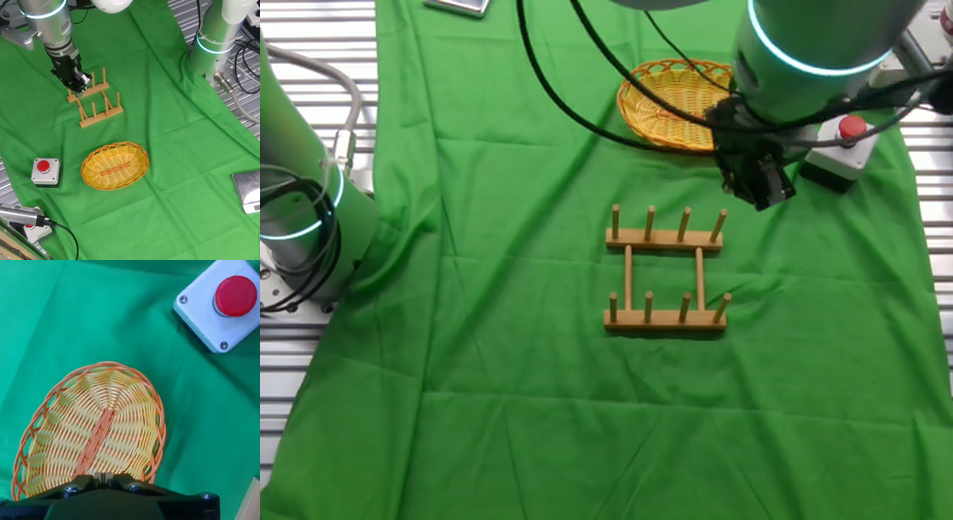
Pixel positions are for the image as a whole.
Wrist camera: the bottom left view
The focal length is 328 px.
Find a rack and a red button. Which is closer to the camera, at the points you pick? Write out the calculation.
Rack: pixel (256, 504), depth ≈ 37.7 cm
Red button: pixel (226, 303), depth ≈ 28.2 cm
Depths: 28.2 < 37.7
Answer: red button
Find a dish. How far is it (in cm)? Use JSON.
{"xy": [91, 428], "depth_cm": 38.6}
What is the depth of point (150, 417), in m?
0.36
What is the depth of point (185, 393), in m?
0.38
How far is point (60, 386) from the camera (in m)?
0.35
